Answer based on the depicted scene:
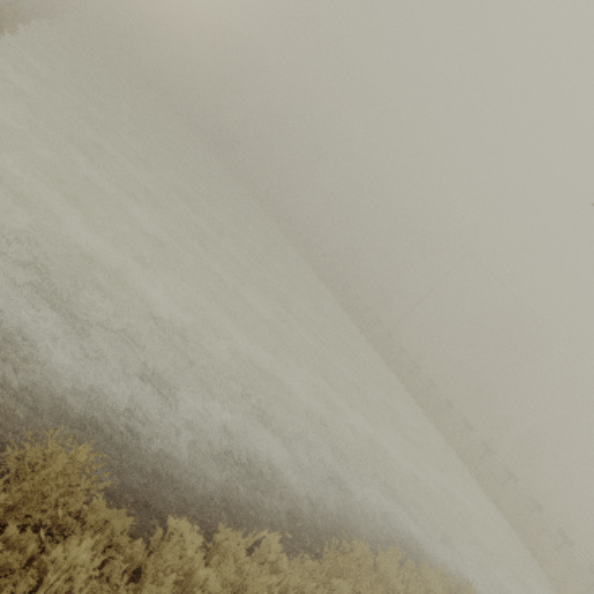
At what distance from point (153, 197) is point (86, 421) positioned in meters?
16.7

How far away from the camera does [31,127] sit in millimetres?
17439

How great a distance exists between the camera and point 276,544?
787cm

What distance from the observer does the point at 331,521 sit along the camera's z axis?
1070cm

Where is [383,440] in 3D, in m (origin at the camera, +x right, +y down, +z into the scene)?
(3.22, 5.03, 19.38)

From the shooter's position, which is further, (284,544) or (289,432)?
(289,432)

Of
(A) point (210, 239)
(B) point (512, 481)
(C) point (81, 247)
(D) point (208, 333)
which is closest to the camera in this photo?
(C) point (81, 247)

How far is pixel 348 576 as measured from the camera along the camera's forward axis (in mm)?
8460

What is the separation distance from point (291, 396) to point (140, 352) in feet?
18.9

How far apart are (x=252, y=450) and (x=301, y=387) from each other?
616 centimetres

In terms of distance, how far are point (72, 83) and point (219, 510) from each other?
91.8ft

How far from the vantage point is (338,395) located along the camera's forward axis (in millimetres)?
19599

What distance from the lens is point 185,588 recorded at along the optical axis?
638 centimetres

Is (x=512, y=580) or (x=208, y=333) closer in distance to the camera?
(x=208, y=333)

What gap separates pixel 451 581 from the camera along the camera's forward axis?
13060mm

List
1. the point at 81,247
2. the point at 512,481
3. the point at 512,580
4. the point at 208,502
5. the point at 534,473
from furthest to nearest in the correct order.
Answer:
the point at 534,473 > the point at 512,481 > the point at 512,580 > the point at 81,247 > the point at 208,502

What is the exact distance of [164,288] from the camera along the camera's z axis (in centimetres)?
1458

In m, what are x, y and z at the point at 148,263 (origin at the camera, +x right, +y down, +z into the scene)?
(-3.99, -1.03, 15.23)

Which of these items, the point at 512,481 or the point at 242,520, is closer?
the point at 242,520
